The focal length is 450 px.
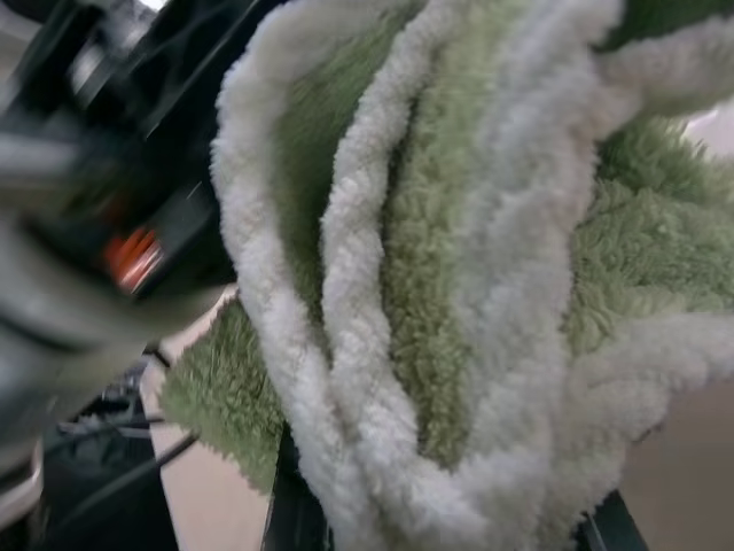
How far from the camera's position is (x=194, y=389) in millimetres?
80

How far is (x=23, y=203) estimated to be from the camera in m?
0.082

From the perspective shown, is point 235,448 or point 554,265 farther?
point 235,448

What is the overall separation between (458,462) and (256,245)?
37 millimetres

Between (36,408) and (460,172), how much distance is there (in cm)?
13.1

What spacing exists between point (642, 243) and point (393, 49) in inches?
1.71

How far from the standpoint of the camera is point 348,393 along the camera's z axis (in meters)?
0.054

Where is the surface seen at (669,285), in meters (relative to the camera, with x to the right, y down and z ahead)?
(0.042, 0.001, 0.061)

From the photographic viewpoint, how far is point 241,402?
0.255 feet

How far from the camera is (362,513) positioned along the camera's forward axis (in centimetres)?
5.4

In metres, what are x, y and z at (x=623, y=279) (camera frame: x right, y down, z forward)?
(0.036, 0.000, 0.062)

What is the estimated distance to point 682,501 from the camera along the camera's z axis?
4.77 inches

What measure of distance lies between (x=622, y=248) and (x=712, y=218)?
13mm

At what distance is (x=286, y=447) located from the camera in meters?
0.064

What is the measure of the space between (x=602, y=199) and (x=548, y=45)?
0.076 ft

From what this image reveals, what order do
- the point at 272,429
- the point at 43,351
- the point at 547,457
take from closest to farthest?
the point at 547,457, the point at 272,429, the point at 43,351

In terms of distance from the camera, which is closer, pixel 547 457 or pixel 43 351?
pixel 547 457

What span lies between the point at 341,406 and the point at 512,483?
2.2 cm

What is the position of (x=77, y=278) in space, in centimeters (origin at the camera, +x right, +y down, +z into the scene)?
(-6.0, 0.0, 9.5)

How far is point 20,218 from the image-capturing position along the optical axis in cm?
8.6

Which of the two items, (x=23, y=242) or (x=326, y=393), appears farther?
(x=23, y=242)

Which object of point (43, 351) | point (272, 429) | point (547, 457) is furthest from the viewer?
point (43, 351)

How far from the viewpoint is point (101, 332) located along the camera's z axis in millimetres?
105
